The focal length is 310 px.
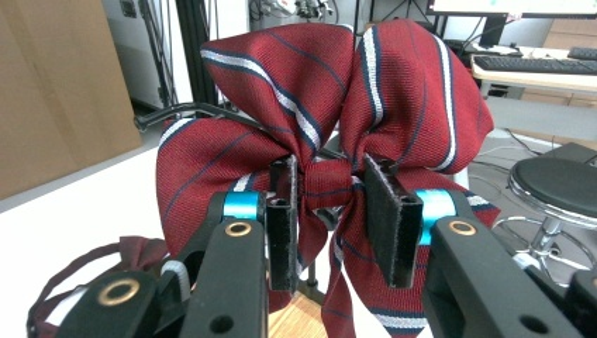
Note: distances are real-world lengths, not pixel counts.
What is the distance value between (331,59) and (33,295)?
1.321 feet

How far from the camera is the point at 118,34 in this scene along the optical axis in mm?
1930

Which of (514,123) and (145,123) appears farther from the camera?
(514,123)

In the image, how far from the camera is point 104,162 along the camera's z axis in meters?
1.748

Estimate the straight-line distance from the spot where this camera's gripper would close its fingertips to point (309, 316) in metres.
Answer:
0.226

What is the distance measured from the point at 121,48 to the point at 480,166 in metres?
2.352

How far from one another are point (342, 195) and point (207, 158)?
0.046 metres

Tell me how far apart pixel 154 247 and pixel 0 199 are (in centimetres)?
160.1

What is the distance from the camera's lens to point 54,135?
1.518 m

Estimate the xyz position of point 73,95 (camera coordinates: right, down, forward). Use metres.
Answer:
(-1.132, -0.369, 1.530)

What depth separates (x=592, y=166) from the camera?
0.961m

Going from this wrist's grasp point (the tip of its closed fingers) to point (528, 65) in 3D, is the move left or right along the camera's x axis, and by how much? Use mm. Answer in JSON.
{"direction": "right", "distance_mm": 826}

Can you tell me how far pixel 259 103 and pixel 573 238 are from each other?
1449 millimetres

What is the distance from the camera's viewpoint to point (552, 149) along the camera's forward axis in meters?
1.838

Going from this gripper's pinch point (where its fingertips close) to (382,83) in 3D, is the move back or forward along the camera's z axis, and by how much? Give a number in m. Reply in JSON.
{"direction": "back", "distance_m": 0.022}

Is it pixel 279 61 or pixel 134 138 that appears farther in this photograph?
pixel 134 138

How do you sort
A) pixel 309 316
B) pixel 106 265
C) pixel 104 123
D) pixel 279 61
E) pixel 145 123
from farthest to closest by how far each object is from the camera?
pixel 104 123 → pixel 106 265 → pixel 309 316 → pixel 145 123 → pixel 279 61

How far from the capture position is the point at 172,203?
100 mm

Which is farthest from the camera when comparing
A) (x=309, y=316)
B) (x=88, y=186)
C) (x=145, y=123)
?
(x=88, y=186)

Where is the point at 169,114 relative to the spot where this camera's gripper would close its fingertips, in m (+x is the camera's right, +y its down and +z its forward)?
(-0.119, -0.052, 0.149)

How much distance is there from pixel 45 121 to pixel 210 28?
994mm

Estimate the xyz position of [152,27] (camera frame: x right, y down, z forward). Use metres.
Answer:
(-0.512, -0.495, 1.068)

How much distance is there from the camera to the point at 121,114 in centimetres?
175.0

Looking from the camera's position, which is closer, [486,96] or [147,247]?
[147,247]

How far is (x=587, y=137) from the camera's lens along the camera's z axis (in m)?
1.407

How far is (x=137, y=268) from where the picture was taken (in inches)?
12.52

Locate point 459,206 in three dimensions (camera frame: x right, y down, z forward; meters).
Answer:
(0.040, 0.010, 0.076)
